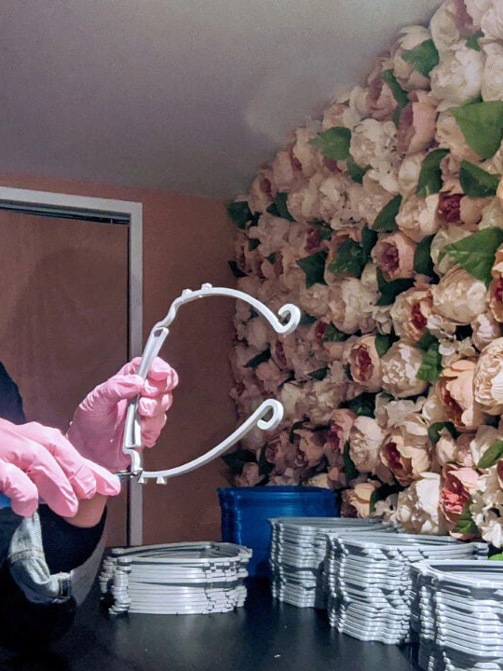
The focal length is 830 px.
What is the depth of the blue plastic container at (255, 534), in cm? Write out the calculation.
Edges: (220, 515), (338, 515)
True size ≈ 22.0 cm
Size in pixels = 338 - 220 = 118 px
Depth = focal length × true size / size in pixels = 830 × 22.0 / 118 = 154.7 cm
